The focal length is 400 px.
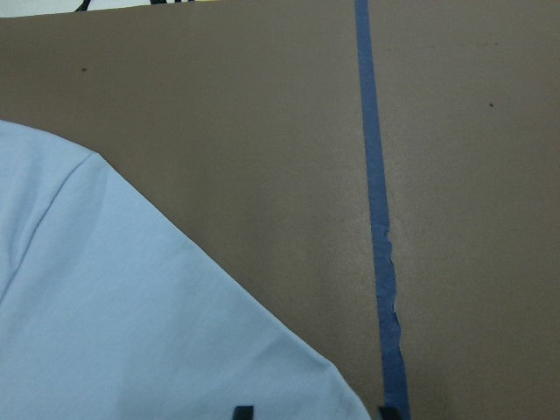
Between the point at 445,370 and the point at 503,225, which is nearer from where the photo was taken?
the point at 445,370

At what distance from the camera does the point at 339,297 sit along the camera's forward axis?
204 mm

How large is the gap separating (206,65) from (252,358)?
216mm

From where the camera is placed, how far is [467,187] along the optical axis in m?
0.229

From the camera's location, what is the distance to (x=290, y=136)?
0.859 ft

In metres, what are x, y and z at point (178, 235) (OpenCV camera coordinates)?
(-0.059, 0.015, 0.230)

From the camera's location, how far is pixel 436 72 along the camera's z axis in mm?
278

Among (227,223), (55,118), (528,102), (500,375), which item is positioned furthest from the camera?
(55,118)

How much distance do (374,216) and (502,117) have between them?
109 millimetres

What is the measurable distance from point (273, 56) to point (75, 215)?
0.177 metres

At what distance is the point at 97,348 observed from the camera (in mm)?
202

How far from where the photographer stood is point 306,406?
180 mm

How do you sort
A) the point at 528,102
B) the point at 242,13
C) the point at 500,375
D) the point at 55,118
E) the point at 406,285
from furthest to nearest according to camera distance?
the point at 242,13, the point at 55,118, the point at 528,102, the point at 406,285, the point at 500,375

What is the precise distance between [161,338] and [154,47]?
23.2cm

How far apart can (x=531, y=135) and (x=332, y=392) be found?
19.0 centimetres

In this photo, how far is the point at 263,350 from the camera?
194 millimetres

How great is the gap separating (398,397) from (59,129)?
0.897 ft

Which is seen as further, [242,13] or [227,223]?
[242,13]

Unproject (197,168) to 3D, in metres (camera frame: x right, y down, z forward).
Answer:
(-0.053, -0.025, 0.256)

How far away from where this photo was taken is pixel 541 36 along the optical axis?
0.936 ft

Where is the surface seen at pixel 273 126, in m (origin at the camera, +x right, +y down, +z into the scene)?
(-0.005, -0.054, 0.267)

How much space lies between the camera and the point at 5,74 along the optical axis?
0.324 m

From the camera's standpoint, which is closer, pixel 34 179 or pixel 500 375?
pixel 500 375
